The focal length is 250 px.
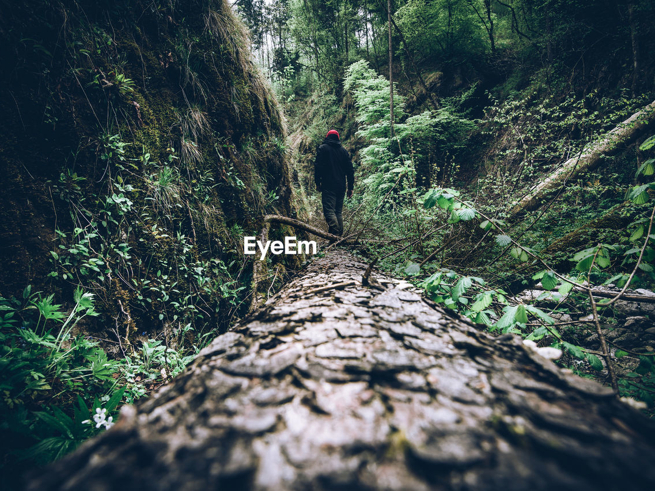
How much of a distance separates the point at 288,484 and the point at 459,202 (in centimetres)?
192

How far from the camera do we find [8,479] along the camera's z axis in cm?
123

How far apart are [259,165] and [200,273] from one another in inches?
73.4

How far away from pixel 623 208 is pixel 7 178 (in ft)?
19.7

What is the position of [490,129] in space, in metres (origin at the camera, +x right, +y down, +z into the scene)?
(6.26, -4.43, 9.23)

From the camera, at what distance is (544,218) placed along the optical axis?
13.6 feet

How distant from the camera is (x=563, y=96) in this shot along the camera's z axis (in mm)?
6820

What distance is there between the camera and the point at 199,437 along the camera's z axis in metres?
0.61

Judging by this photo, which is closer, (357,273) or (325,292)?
(325,292)

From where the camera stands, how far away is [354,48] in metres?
15.6

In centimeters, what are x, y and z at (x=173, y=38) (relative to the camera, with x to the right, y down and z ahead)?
(-176, -237, 291)

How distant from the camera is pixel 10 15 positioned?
6.13 ft

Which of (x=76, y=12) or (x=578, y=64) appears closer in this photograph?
(x=76, y=12)

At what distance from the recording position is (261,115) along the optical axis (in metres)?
3.78

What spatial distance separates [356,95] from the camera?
34.1ft

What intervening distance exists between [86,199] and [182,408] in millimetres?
2233

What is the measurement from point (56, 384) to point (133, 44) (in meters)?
3.07

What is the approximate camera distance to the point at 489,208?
351 centimetres

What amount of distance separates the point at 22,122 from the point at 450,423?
3133 mm

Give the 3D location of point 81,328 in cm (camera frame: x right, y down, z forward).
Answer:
(-187, 63, 197)

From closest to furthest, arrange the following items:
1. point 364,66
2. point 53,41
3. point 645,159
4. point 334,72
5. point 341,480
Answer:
point 341,480, point 53,41, point 645,159, point 364,66, point 334,72

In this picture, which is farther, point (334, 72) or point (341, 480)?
point (334, 72)

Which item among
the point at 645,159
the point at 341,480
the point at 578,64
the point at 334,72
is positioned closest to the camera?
the point at 341,480
